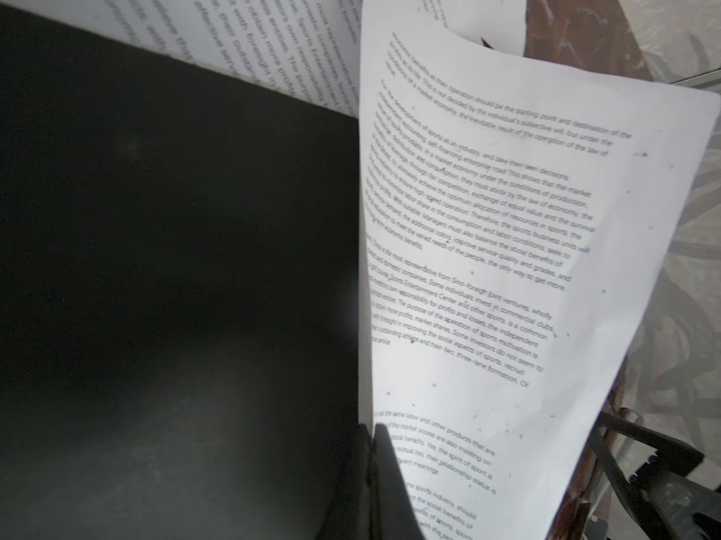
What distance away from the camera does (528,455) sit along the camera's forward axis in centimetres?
18.7

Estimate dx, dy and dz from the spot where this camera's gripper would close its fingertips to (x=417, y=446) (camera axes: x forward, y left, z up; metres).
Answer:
(0.084, -0.031, -0.047)

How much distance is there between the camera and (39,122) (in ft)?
0.298

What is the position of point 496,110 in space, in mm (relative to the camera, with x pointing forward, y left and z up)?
(173, -79, 87)

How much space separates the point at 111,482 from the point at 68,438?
0.021 metres

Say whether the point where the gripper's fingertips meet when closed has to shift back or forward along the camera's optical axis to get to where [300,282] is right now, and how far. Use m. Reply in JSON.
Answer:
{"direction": "forward", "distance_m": 0.046}

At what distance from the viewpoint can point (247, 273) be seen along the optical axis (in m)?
0.127

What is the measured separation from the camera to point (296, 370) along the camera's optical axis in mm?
143

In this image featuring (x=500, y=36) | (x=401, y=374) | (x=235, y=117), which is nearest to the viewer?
(x=235, y=117)

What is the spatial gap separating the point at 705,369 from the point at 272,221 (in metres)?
0.675

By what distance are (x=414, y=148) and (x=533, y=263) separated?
3.75 inches

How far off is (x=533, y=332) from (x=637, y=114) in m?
0.136

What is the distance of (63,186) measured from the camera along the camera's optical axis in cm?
9.4

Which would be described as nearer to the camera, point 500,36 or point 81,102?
point 81,102

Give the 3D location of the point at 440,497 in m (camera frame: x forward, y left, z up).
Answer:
(0.183, -0.049, -0.129)

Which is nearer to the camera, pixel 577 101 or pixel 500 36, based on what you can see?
pixel 577 101

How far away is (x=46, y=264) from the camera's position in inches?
3.69

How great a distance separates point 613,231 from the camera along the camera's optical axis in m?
0.177

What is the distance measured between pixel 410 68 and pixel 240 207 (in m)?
0.115

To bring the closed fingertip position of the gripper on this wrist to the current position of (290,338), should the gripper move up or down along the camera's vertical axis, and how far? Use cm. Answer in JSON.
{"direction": "up", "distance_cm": 2.1}

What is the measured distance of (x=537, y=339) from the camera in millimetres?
181

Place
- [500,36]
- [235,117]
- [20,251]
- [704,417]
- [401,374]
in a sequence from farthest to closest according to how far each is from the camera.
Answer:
[704,417], [500,36], [401,374], [235,117], [20,251]

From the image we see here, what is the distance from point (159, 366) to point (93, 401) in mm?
19

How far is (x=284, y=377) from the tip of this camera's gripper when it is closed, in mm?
59

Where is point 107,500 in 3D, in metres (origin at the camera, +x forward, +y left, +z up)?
(0.106, 0.086, -0.073)

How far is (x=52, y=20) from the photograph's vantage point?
0.296 ft

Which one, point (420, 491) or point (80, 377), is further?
point (420, 491)
